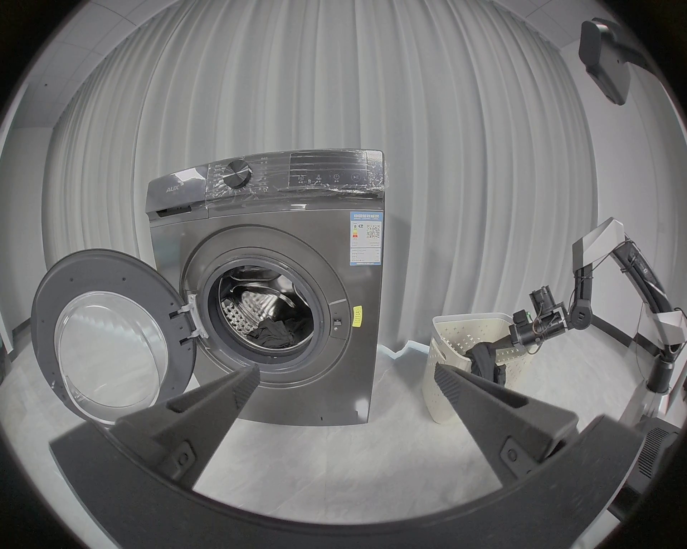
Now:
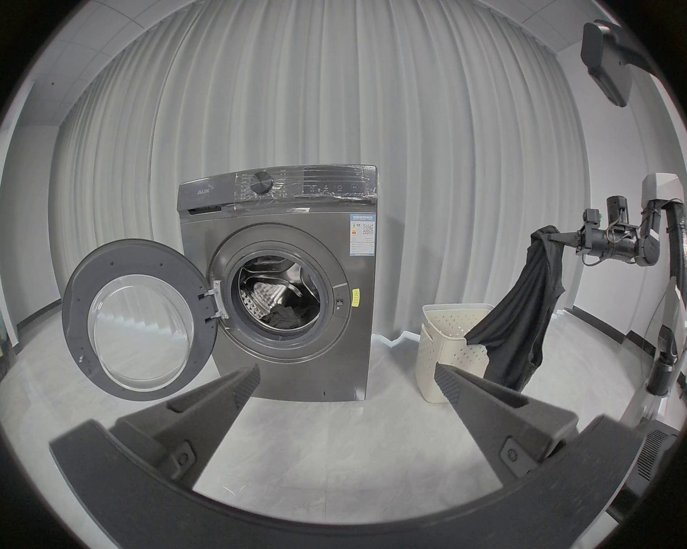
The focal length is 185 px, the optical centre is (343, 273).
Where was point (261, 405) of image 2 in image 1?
[251, 429]
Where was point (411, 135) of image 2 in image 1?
[417, 125]
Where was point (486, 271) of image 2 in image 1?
[497, 275]
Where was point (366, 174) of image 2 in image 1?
[370, 161]
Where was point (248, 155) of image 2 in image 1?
[235, 150]
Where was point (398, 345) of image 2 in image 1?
[402, 356]
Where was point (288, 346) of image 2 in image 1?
[278, 370]
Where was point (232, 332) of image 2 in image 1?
[214, 353]
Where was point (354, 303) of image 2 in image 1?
[356, 323]
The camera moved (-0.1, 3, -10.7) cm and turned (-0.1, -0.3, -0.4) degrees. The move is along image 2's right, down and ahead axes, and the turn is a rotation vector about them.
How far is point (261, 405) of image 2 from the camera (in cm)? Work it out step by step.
Same point in image 1: (251, 429)
Lens distortion: too large to triangulate
Estimated depth ≈ 64.0 cm
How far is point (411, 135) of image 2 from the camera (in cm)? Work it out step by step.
Same point in image 1: (417, 125)
Lens distortion: too large to triangulate
Estimated depth ≈ 75.4 cm
